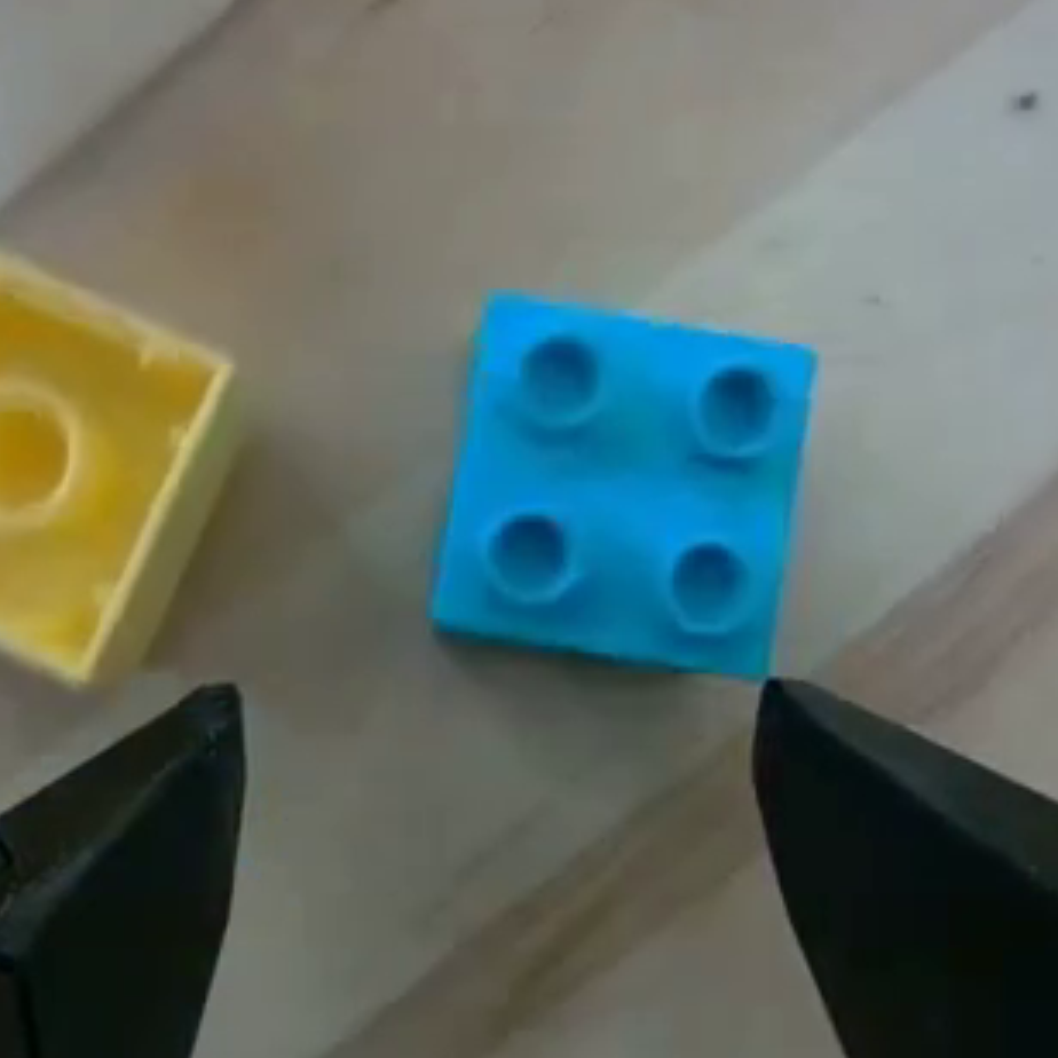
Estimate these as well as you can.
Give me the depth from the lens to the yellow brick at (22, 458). 10 centimetres
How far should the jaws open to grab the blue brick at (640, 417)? 3 centimetres
